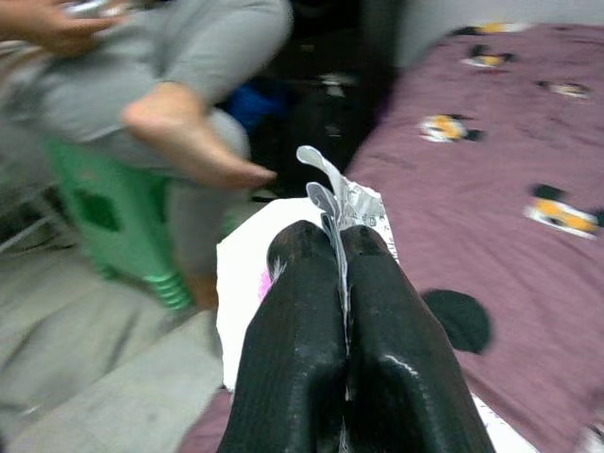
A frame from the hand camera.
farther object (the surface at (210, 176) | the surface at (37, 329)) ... the surface at (37, 329)
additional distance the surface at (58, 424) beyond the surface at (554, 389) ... 19.1 inches
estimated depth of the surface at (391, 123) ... 33.6 inches
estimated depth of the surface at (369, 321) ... 2.4 inches
